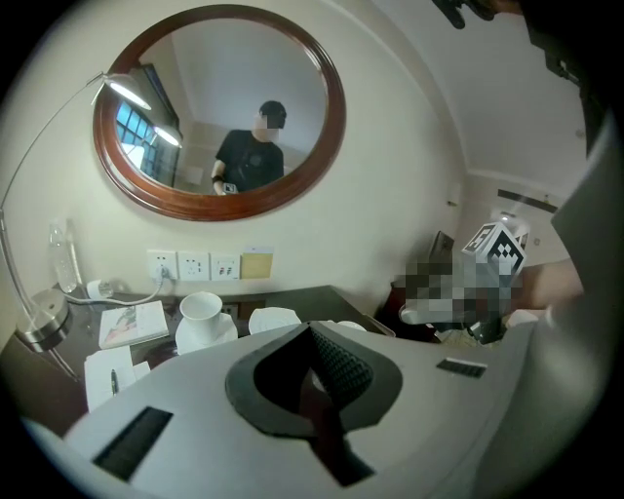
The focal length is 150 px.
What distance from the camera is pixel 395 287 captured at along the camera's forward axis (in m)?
1.050

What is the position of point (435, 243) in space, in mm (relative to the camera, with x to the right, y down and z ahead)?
(988, -32, 936)

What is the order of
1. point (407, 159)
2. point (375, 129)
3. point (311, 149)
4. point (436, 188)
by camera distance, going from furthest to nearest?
point (436, 188), point (407, 159), point (375, 129), point (311, 149)

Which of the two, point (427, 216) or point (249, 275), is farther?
point (427, 216)

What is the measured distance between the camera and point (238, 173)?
1.153 ft

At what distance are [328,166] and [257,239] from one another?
0.349 metres

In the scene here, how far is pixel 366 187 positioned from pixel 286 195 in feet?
1.288

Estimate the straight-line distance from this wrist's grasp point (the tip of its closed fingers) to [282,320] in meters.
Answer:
0.330

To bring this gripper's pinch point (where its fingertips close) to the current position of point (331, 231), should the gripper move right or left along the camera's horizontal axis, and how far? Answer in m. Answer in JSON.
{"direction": "right", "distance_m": 0.085}

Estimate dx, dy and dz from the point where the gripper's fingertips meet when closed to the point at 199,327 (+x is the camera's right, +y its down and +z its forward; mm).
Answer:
(-208, 96, 106)

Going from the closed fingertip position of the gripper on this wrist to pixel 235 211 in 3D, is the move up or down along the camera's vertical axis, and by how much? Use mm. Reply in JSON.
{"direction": "up", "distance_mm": 152}

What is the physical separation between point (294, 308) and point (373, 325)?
27.9 cm

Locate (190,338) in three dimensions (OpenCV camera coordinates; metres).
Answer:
(-0.259, 0.202, 0.243)

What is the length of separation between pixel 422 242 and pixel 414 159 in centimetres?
81.0

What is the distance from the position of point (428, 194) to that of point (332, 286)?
1.150 meters

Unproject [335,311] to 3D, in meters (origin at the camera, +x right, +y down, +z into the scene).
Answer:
(0.099, 0.229, 0.495)

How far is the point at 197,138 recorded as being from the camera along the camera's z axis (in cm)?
26.9

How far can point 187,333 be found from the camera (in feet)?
0.820

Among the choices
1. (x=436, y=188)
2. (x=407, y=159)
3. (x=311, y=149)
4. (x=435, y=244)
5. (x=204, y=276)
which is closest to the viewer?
(x=204, y=276)

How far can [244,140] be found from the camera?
1.082ft

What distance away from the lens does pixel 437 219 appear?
4.328 feet

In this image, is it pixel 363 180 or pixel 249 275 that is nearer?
pixel 249 275

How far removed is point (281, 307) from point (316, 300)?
0.143 metres

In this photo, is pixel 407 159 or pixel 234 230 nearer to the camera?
pixel 234 230

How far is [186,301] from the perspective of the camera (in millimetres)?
239

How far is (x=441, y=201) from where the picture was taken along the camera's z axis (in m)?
1.255

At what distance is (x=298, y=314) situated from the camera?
443 mm
